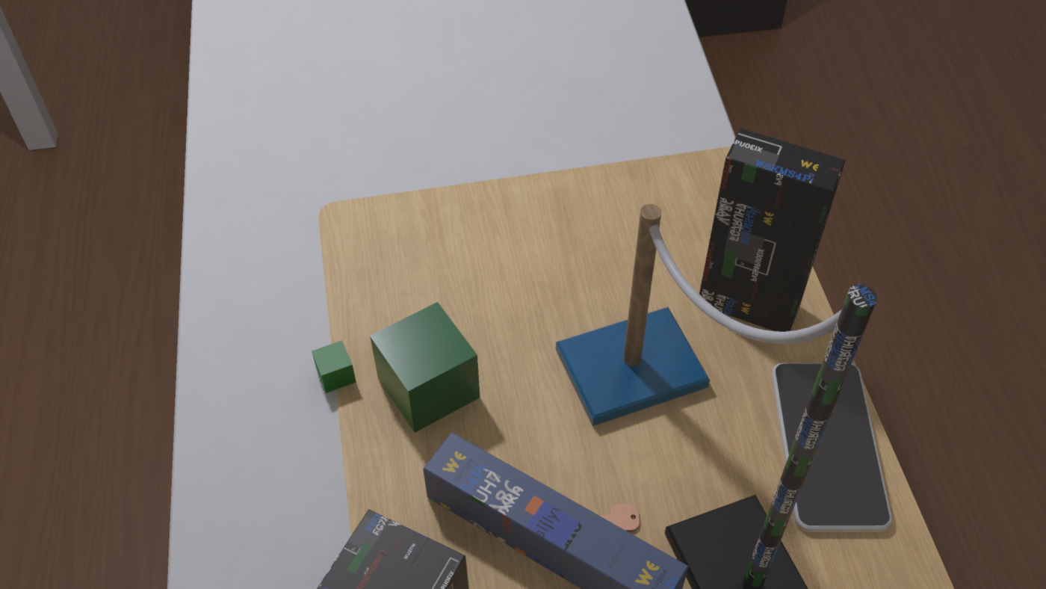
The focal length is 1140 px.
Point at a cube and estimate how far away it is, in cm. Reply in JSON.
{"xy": [426, 366], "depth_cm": 86.8}
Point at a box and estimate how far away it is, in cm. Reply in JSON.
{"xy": [767, 229], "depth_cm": 87.3}
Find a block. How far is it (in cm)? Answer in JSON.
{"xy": [334, 366], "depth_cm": 91.1}
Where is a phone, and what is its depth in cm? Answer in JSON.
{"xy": [840, 457], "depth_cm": 87.9}
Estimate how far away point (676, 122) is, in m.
1.12
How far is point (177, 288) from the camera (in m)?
2.03
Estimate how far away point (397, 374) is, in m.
0.86
